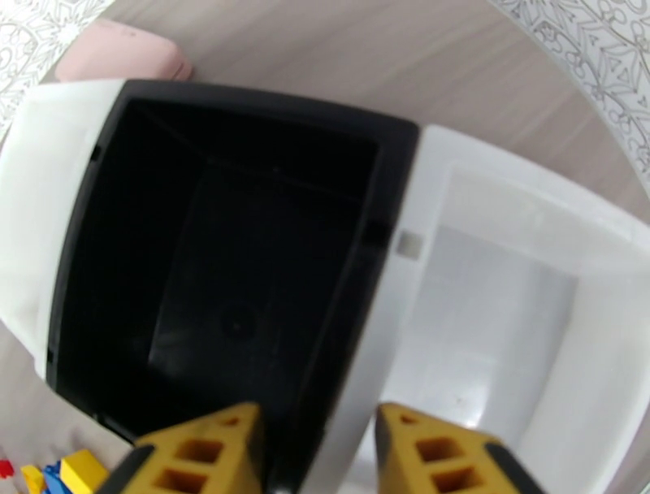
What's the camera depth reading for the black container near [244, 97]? roughly 9.7 cm
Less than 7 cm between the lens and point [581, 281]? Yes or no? no
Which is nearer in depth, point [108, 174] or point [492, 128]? point [108, 174]
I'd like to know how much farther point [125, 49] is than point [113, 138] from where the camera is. roughly 7.3 cm
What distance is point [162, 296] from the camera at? roughly 17.1 cm
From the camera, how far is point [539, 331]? roughly 14.4 cm
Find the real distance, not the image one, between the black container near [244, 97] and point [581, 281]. roughly 18.2 cm
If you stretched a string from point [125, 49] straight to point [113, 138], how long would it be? roughly 14.2 cm
